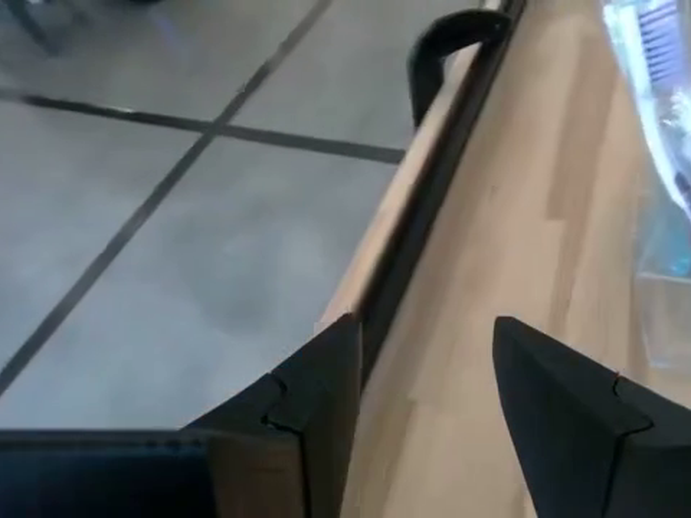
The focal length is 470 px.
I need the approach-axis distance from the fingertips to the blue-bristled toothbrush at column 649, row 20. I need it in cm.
Roughly 7.1 cm.
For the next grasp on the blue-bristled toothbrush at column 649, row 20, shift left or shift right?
Right.
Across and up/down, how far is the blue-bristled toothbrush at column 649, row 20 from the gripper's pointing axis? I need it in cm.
7.5 cm to the right, 7.8 cm up.
